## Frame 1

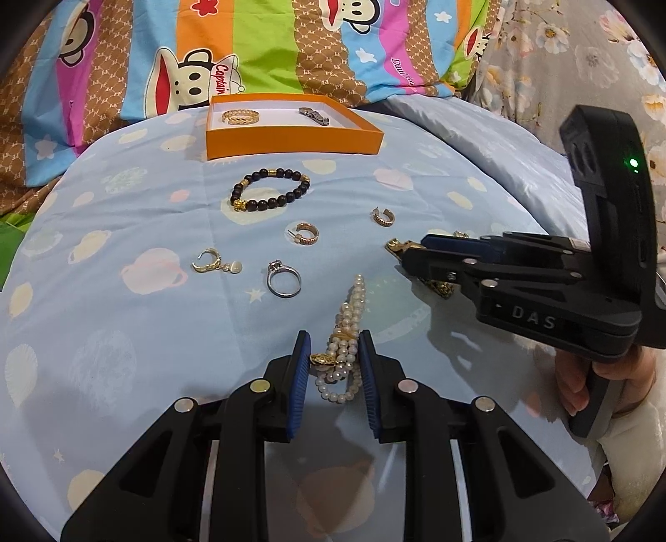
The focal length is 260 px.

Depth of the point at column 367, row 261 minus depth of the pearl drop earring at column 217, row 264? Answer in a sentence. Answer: The offset in depth of the point at column 367, row 261 relative to the pearl drop earring at column 217, row 264 is 25mm.
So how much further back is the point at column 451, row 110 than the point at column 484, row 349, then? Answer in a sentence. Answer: The camera's distance to the point at column 451, row 110 is greater than its distance to the point at column 484, row 349 by 398mm.
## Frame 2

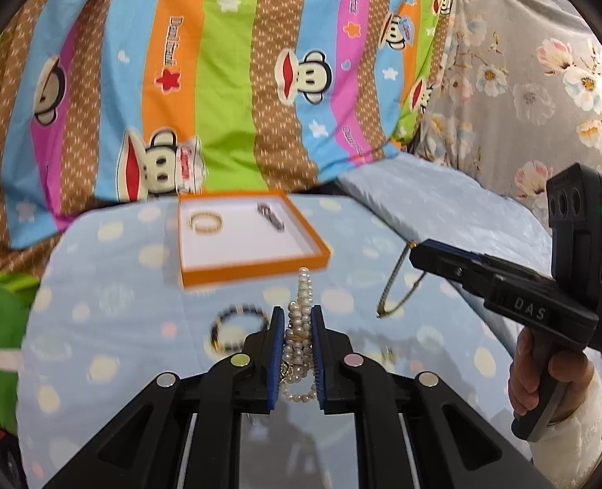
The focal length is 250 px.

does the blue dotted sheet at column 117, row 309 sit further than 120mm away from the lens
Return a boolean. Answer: true
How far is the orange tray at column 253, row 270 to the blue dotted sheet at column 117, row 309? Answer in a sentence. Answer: A string stretched from the orange tray at column 253, row 270 to the blue dotted sheet at column 117, row 309 would measure 184mm.
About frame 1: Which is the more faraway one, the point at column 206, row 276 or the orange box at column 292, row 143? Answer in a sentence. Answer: Out of the point at column 206, row 276 and the orange box at column 292, row 143, the one further from the camera is the orange box at column 292, row 143.
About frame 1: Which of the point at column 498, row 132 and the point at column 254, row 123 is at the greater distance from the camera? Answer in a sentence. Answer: Out of the point at column 498, row 132 and the point at column 254, row 123, the one further from the camera is the point at column 498, row 132.
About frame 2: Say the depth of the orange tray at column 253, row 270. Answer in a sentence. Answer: The camera is separated from the orange tray at column 253, row 270 by 308mm.
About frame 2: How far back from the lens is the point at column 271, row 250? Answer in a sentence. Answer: The point at column 271, row 250 has a depth from the camera of 378mm.
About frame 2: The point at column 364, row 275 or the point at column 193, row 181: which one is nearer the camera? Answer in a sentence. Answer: Comparing the point at column 364, row 275 and the point at column 193, row 181, the smaller distance from the camera belongs to the point at column 364, row 275.
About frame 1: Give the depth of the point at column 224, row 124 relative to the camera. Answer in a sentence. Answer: The camera sees the point at column 224, row 124 at a depth of 299mm.
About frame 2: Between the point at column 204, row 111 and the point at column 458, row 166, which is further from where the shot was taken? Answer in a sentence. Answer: Of the point at column 458, row 166 and the point at column 204, row 111, the one sitting further away is the point at column 458, row 166.
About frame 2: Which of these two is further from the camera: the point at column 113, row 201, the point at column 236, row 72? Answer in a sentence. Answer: Of the point at column 113, row 201 and the point at column 236, row 72, the more remote from the camera is the point at column 236, row 72.
